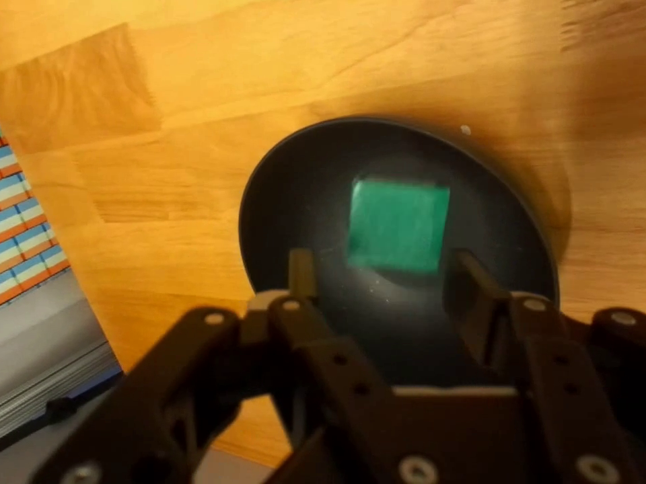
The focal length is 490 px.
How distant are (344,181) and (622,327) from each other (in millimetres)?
203

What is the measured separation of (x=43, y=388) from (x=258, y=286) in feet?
2.095

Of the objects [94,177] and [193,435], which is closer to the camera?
[193,435]

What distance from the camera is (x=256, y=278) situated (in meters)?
0.304

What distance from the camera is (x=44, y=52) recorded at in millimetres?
397

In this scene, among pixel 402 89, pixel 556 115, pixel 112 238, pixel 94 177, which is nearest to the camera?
pixel 556 115

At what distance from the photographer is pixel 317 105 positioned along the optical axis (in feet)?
0.979

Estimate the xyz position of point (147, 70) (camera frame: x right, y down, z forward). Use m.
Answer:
(-0.127, -0.124, 0.352)

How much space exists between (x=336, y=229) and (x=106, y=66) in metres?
0.220

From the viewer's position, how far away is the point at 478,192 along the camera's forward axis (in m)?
0.270

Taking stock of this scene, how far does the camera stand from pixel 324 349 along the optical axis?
98mm

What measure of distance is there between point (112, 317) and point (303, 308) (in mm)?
506

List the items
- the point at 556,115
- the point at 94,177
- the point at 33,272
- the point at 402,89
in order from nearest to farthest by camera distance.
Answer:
1. the point at 556,115
2. the point at 402,89
3. the point at 94,177
4. the point at 33,272

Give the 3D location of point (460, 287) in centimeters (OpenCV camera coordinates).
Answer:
(4.3, 1.4, 15.8)

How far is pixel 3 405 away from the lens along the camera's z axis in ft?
2.392

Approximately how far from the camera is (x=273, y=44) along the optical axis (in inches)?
11.53

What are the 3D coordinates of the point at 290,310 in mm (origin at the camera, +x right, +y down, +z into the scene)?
(-8, 17, 121)

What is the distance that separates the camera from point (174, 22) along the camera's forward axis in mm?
320

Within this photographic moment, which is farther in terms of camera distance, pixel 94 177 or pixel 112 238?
pixel 112 238

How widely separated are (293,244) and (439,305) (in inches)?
3.96

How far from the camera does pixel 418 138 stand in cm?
26.2

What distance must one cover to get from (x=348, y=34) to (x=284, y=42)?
0.042 meters

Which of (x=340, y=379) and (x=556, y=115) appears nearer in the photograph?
(x=340, y=379)
